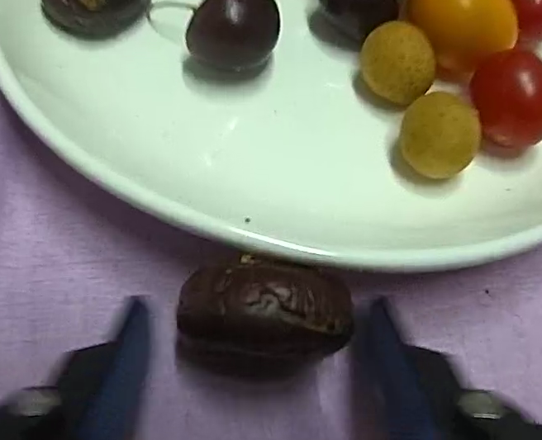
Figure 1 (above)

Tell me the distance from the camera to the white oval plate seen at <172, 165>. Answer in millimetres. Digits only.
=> 136
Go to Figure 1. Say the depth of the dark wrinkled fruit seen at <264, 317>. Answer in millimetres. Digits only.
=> 100
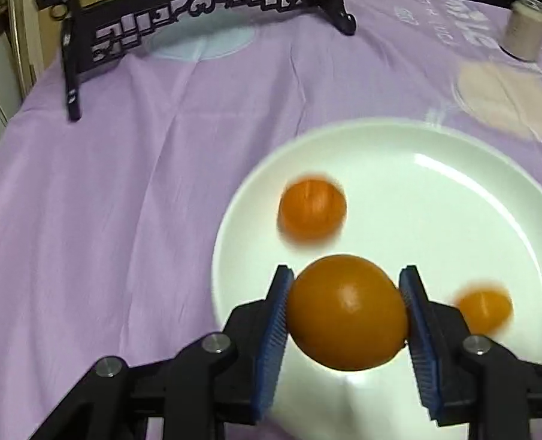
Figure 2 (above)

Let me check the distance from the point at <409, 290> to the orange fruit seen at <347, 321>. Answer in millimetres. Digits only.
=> 24
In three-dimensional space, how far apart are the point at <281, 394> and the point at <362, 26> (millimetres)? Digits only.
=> 473
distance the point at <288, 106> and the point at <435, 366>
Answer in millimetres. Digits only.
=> 313
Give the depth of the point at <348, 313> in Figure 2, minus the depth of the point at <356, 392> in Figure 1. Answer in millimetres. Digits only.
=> -28
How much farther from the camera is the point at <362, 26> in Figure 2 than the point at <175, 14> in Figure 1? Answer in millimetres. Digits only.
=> 288
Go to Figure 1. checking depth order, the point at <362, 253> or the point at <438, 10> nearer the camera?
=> point at <362, 253>
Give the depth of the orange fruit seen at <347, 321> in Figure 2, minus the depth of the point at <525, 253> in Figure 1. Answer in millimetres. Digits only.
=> -52
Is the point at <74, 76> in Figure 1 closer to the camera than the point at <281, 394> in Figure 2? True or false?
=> True
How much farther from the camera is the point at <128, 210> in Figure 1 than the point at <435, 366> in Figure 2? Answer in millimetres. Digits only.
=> 68
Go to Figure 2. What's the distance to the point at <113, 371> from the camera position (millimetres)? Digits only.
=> 76
